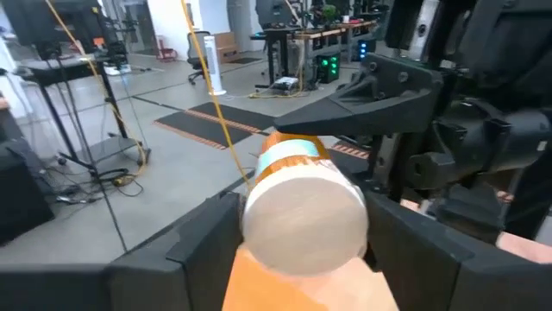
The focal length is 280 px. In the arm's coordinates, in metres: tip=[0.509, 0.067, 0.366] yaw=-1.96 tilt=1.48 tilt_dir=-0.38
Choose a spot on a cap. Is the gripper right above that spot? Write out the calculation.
Cap: at (301, 215)
Going straight down, the gripper lands at: (303, 206)
Gap right in the image ≈ -0.002 m
Gap up in the image ≈ -0.011 m
Image right, in the arm's axes = (cos(yaw), sin(yaw)) = (cos(-1.96), sin(-1.96)) = (-0.379, -0.925)
Image up, in the arm's axes = (-sin(yaw), cos(yaw)) = (0.925, -0.379)
Move = gap right × image right + gap up × image up = -0.002 × (-0.379, -0.925) + (-0.011) × (0.925, -0.379) = (-0.009, 0.006) m
Goal = tip + move = (0.509, 0.067) + (-0.009, 0.006) = (0.500, 0.073) m
Distance to move = √((-0.009)² + 0.006²) = 0.011 m
Lined up (within 0.02 m)? 0.011 < 0.02, so yes
